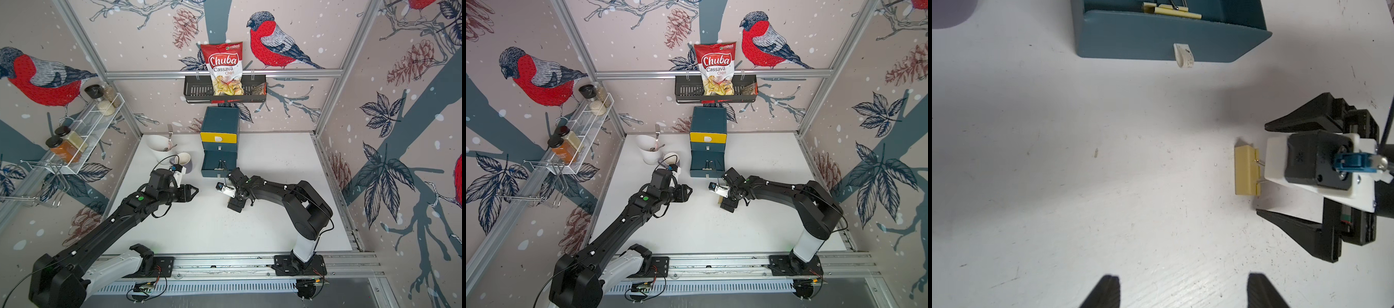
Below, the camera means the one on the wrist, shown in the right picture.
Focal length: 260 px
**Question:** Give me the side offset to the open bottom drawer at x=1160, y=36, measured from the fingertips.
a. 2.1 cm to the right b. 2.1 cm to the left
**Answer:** b

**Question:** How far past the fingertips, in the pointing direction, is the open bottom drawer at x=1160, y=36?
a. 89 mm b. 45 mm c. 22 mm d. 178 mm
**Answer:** d

